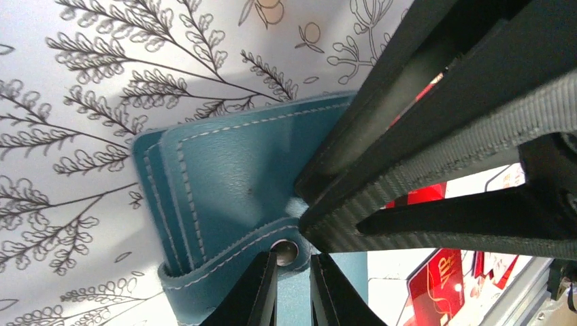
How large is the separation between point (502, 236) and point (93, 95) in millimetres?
109

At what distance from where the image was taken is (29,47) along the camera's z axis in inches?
2.60

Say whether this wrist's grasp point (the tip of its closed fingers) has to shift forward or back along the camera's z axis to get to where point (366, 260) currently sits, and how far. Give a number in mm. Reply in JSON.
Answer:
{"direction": "forward", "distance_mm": 40}

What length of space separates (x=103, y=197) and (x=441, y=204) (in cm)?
9.5

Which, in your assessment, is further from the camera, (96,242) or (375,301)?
(375,301)

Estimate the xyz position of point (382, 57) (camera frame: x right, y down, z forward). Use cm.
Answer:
(2.6, -3.0, 8.3)

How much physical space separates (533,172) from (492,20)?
0.038 m

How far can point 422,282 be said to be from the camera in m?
0.192

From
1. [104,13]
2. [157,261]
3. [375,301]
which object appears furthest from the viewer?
[375,301]

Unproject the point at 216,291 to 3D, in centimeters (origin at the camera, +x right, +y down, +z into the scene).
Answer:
(-2.2, 3.9, 8.8)

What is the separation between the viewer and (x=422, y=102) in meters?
0.061

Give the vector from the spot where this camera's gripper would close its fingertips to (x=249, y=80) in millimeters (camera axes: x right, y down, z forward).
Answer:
(-15, -61, 0)

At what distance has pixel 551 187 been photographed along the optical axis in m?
0.068

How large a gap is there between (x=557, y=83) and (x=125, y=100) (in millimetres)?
91

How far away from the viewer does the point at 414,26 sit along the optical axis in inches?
3.01

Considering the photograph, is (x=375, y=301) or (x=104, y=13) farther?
(x=375, y=301)

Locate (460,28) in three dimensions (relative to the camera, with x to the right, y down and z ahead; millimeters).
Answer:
(41, -33, 71)

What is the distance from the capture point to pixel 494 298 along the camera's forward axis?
280 mm

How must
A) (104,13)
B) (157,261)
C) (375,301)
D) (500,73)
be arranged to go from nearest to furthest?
1. (500,73)
2. (104,13)
3. (157,261)
4. (375,301)

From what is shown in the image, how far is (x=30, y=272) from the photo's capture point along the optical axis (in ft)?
0.255

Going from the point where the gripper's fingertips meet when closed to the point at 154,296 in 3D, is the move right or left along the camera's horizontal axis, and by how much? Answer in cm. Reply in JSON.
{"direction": "left", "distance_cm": 4.7}

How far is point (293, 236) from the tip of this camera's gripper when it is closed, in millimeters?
10

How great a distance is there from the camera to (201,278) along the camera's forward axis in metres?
0.084

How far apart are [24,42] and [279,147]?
0.066 meters

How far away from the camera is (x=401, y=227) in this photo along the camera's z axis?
81 mm

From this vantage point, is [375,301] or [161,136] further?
[375,301]

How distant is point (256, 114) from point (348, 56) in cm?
5.2
